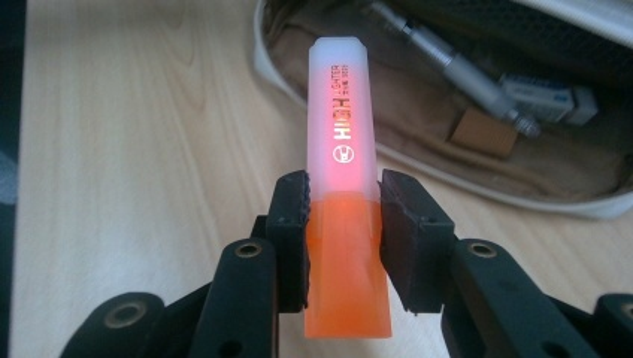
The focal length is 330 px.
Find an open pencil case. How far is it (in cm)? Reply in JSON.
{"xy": [417, 121], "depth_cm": 16.8}
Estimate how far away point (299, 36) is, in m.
0.194
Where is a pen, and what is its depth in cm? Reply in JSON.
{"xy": [450, 63], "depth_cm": 17.3}
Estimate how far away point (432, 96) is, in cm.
17.5
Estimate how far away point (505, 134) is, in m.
0.152
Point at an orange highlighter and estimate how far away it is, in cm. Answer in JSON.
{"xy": [341, 149], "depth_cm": 9.5}
